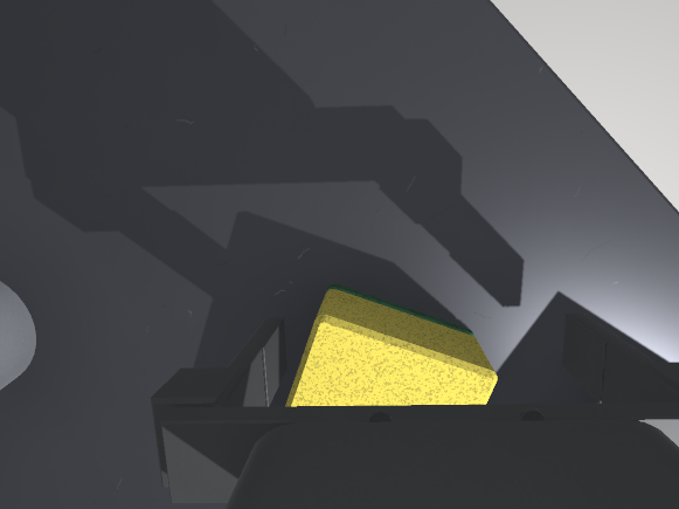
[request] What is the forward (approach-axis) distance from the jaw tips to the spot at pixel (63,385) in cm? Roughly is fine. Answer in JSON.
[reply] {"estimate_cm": 2}
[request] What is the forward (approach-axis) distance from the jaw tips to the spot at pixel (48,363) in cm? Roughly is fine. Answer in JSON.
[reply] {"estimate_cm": 2}
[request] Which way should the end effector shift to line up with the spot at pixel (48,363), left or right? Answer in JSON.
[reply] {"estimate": "left"}
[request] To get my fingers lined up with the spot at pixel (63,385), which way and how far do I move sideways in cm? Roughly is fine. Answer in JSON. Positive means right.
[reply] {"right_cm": -16}
